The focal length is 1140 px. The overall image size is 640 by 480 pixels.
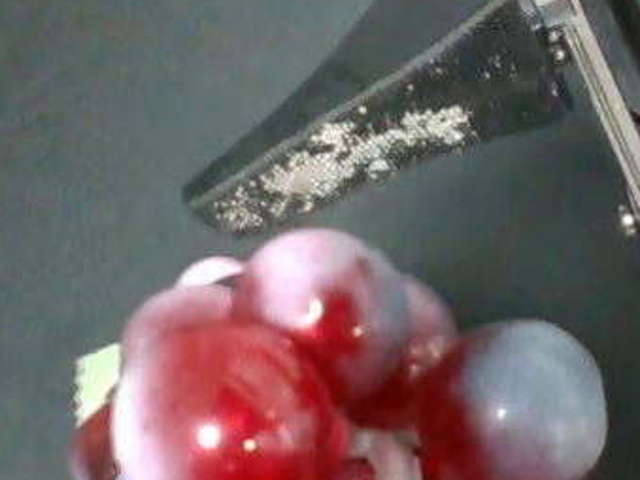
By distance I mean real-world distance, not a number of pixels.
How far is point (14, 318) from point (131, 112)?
9.7cm

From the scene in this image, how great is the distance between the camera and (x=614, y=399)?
0.461 m

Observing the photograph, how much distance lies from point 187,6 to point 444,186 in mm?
132

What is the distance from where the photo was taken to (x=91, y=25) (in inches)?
18.96

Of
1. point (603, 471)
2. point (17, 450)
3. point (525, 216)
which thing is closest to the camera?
point (17, 450)

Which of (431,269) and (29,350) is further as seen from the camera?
(431,269)

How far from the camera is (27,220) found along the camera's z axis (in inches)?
17.53

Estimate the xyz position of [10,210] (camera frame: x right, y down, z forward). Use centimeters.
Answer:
(-11.8, -1.1, 44.5)

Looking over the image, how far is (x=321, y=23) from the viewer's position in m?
0.503

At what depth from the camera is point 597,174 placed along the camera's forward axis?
0.500 meters

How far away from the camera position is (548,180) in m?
0.495

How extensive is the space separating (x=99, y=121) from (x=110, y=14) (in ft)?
0.164

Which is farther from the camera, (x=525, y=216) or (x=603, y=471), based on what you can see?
(x=525, y=216)

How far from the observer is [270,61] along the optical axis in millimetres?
491

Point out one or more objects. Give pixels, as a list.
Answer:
- grapes (225, 424)

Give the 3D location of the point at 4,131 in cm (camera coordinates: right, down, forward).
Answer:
(-12.3, -4.2, 45.7)

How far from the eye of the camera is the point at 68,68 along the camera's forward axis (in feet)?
1.549

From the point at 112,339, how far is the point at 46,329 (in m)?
0.024
